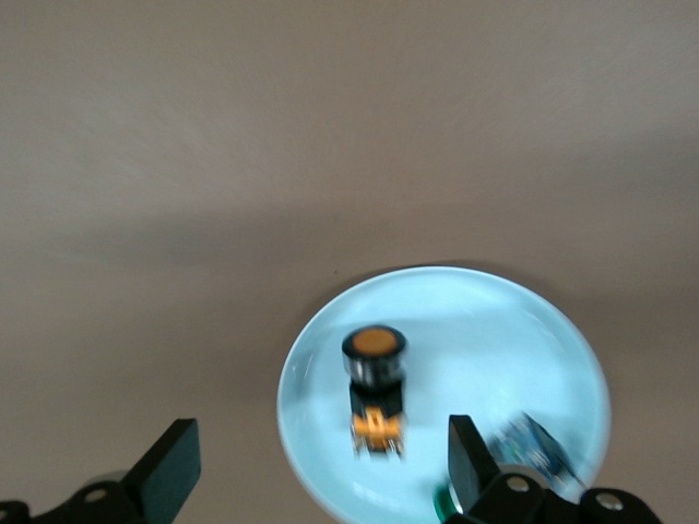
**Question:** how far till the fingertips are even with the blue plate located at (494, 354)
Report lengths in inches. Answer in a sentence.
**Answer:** The forward offset of the blue plate from the gripper's fingertips along the approach axis is 3.2 inches.

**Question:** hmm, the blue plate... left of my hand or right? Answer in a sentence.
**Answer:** With the gripper as reference, the blue plate sits to the right.

